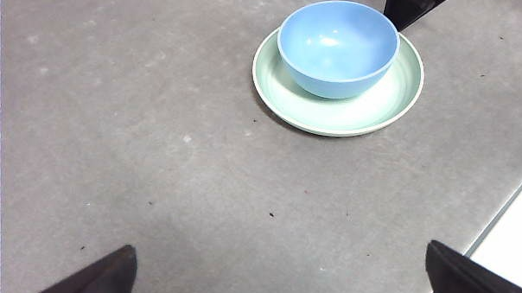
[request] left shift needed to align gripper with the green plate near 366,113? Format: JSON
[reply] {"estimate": false}
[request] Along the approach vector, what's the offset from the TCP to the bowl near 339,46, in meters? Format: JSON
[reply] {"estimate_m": 0.409}
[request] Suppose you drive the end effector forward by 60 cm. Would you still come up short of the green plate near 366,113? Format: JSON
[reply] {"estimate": false}
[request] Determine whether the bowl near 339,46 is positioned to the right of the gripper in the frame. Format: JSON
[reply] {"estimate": true}
